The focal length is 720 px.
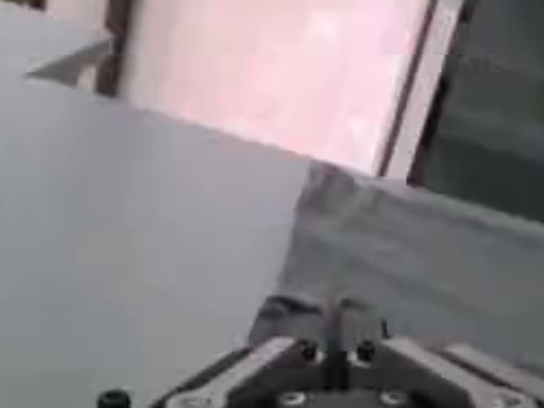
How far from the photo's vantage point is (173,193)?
0.431 meters

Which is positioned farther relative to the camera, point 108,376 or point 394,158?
point 394,158

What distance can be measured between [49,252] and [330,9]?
1.355 meters

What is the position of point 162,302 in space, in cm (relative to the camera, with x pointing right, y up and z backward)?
(-4.9, -4.3, -32.7)

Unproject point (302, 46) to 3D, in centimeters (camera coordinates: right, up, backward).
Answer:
(7.1, 36.3, -163.7)

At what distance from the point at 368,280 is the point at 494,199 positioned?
108.8cm

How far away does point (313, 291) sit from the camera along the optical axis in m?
0.365

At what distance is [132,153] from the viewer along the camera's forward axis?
466 millimetres

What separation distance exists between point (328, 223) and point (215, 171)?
8.5cm

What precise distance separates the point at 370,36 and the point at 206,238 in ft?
4.250

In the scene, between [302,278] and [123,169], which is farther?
[123,169]

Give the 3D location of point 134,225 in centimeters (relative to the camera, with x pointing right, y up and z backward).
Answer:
(-7.2, -1.1, -38.5)

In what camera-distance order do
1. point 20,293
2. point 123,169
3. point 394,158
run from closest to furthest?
point 20,293, point 123,169, point 394,158

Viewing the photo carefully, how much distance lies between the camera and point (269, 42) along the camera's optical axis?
1.652 meters

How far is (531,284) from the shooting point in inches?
16.94

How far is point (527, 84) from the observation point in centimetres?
129.2

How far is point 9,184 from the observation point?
1.287 ft

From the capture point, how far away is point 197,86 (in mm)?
1731

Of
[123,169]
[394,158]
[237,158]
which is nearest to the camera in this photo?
[123,169]

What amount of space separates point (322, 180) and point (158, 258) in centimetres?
17.1

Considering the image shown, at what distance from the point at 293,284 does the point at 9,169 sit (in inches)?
6.89

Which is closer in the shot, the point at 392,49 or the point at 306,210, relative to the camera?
the point at 306,210

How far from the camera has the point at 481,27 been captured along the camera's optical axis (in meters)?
1.333
